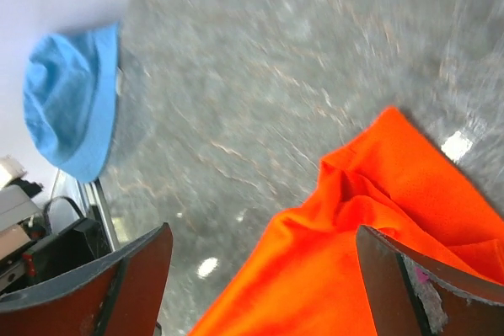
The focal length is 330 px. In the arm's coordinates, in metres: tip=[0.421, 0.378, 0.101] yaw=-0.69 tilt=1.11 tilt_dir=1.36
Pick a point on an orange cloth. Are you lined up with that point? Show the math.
Orange cloth: pixel (289, 326)
Where the gripper would land if lowered straight down: (332, 228)
Error right in the image ≈ -0.035 m
Error up in the image ≈ -0.065 m
Image right, in the arm's axes = (cos(yaw), sin(yaw)) = (cos(-0.69), sin(-0.69)) = (0.771, -0.637)
Image up, in the arm's axes = (-sin(yaw), cos(yaw)) = (0.637, 0.771)
Move = error right × image right + error up × image up = -0.035 × (0.771, -0.637) + (-0.065) × (0.637, 0.771) = (-0.068, -0.028) m
New position = tip + move = (0.421, 0.378) + (-0.068, -0.028) = (0.353, 0.350) m
Distance to move = √((-0.068)² + (-0.028)²) = 0.074 m
Lined up (within 0.02 m)? 0.074 ≥ 0.02, so no
